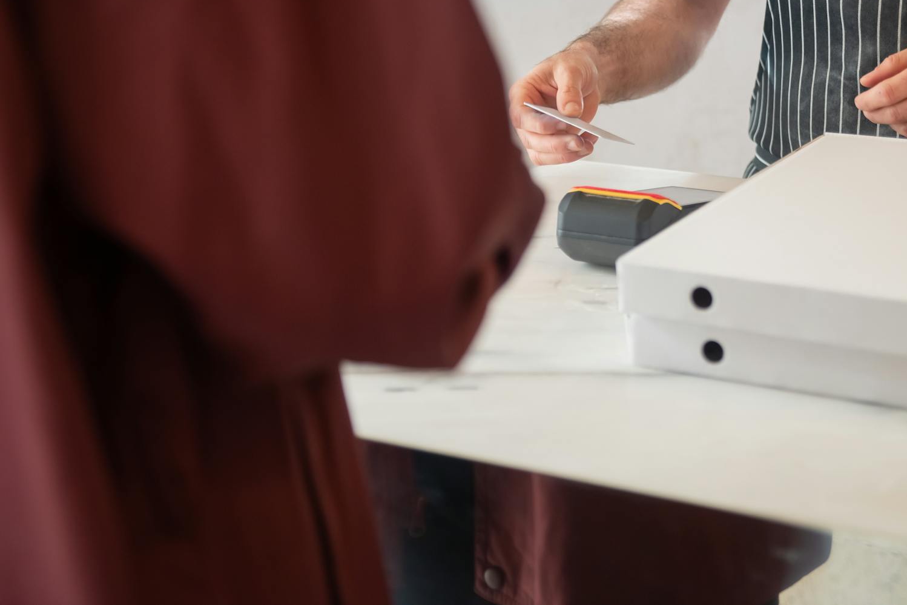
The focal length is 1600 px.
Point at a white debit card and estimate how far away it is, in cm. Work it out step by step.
Location: (579, 123)
Edges: (525, 102), (633, 144)
Size in pixels = √((633 - 525)² + (144 - 102)²) = 116 px
True size ≈ 7.9 cm
Distance = focal length · true size / size in pixels = 1600 · 7.9 / 116 = 109.0 cm
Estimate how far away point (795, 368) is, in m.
0.869
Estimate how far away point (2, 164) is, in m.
0.615
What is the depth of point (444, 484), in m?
0.945
